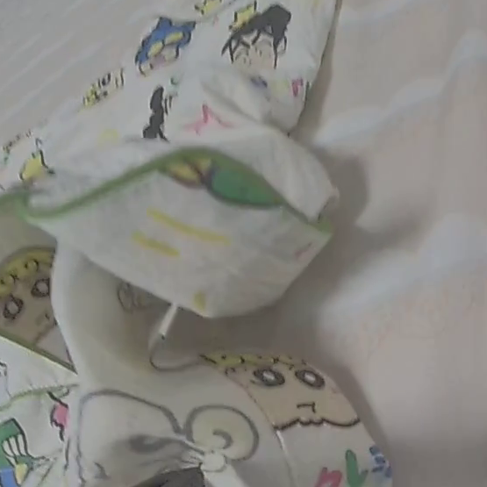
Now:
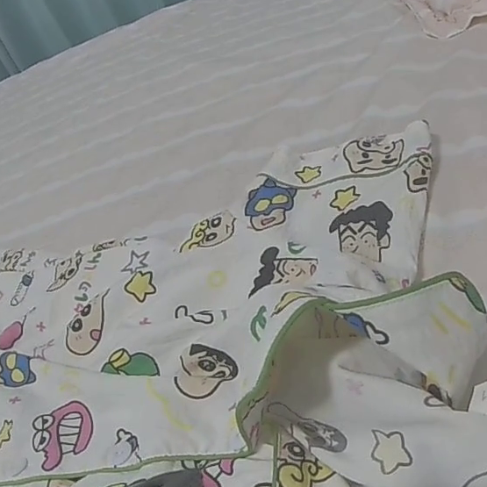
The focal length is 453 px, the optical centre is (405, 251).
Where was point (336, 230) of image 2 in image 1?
[228, 49]
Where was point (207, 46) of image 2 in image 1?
out of view
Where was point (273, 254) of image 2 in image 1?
[160, 94]
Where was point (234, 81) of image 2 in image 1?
out of view
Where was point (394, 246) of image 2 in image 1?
[291, 48]
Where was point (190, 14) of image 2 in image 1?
out of view
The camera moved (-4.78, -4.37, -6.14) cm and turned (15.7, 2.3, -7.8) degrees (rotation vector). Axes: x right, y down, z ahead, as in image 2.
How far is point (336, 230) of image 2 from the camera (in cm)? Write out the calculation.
Same point in image 1: (228, 49)
Lens distortion: too large to triangulate
Depth by eye ~ 30.6 cm
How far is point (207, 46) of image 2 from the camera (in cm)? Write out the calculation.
Same point in image 1: out of view, so can't triangulate
Depth by eye ~ 69.2 cm
